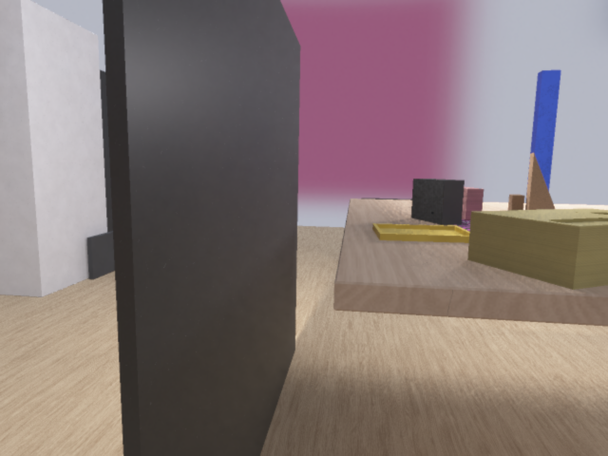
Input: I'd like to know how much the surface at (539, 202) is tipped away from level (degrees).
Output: 90
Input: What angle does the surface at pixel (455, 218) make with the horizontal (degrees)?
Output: 90
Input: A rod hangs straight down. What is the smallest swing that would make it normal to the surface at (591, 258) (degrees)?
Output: 90
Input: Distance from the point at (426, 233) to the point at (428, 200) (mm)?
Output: 196
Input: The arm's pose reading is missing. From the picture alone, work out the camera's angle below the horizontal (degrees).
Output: 8
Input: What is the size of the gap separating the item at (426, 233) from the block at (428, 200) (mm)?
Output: 87
